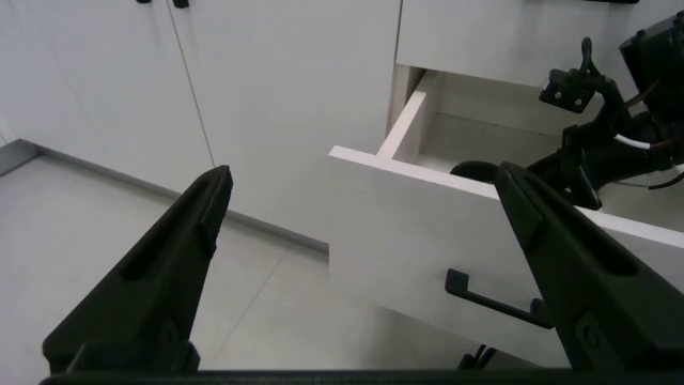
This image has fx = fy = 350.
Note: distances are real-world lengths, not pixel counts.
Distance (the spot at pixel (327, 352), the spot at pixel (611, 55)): 66.0 centimetres.
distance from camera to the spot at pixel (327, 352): 71.3 centimetres.
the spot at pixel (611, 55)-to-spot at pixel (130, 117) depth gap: 40.0 centimetres.
